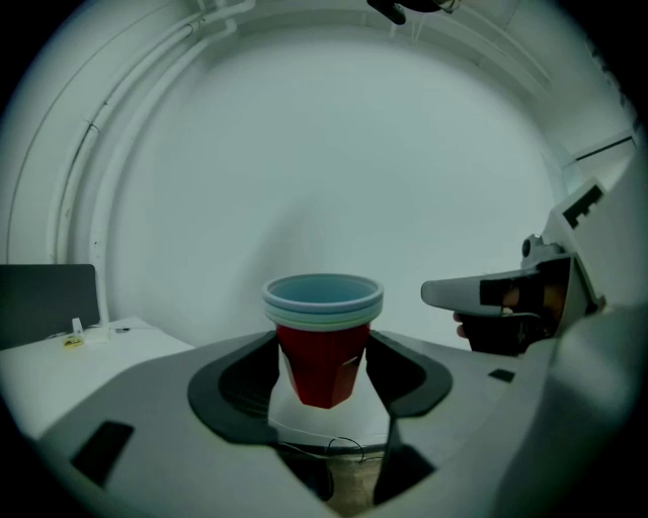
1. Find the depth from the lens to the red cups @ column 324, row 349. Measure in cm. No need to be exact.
8
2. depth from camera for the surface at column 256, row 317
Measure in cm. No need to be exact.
49
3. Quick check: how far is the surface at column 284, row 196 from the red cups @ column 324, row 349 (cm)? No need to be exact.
51
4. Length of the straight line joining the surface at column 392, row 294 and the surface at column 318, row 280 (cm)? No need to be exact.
44
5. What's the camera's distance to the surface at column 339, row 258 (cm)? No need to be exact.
49
